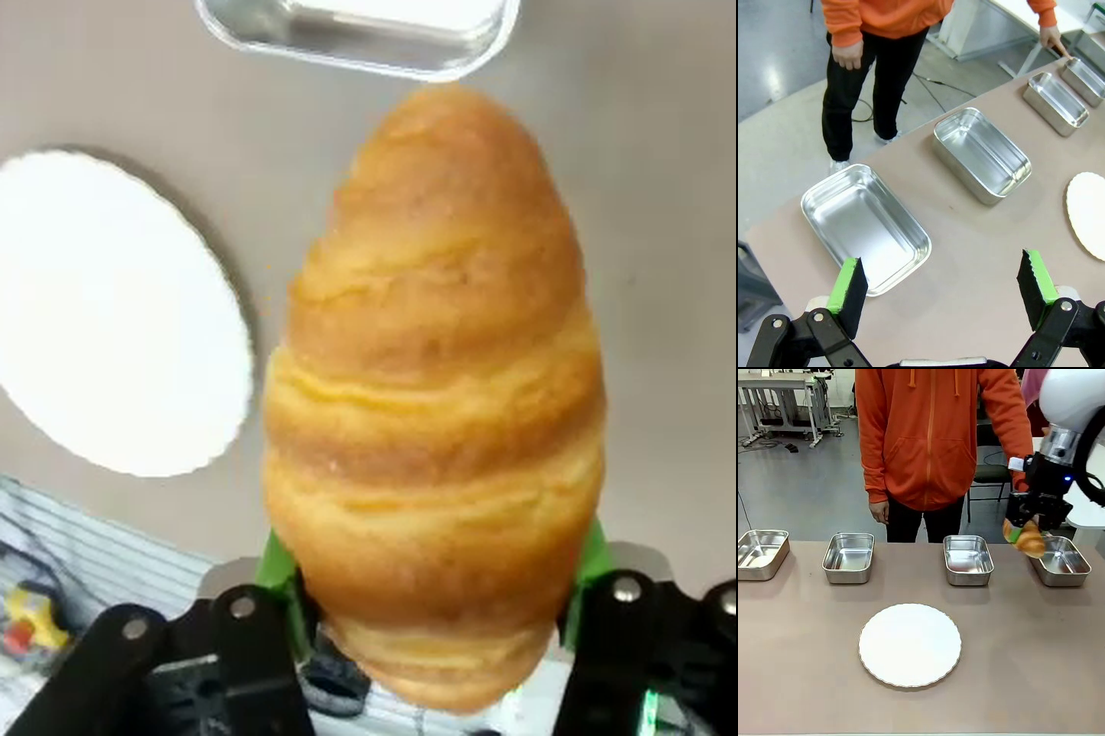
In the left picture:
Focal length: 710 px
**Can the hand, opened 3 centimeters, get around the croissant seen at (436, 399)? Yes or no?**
No.

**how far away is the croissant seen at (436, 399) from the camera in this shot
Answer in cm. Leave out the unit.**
9.5

